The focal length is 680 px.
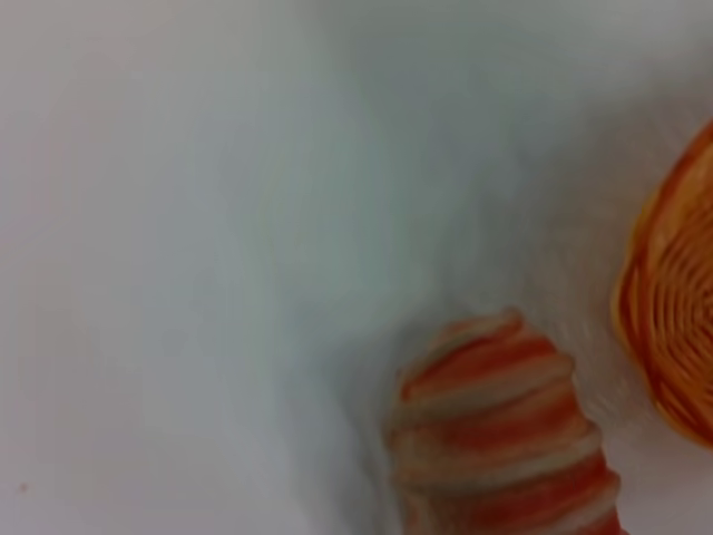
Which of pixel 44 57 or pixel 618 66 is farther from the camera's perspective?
pixel 618 66

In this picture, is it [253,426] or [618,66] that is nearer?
[253,426]

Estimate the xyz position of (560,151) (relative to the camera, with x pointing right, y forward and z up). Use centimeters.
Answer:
(7.9, 25.5, 4.5)

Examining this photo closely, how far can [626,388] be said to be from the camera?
0.783 ft

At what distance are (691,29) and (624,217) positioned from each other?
0.097 meters

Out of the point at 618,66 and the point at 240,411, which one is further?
the point at 618,66

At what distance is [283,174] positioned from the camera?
0.227 m

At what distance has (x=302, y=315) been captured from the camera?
0.711ft

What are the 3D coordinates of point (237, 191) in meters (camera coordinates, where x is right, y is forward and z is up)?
(-0.036, 0.222, 0.026)

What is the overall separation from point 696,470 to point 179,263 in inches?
7.43

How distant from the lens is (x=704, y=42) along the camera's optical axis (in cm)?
28.7

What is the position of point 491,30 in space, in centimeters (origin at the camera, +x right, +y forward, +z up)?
(5.4, 26.1, 9.2)

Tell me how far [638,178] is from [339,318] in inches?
5.15

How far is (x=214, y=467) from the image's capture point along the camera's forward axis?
201 millimetres

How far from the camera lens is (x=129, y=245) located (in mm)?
209

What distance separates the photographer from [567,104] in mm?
261

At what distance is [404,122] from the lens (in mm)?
242

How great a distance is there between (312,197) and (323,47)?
0.186 feet

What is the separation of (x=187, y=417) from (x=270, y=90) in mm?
111

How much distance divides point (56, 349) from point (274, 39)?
125mm

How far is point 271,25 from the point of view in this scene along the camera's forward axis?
239mm
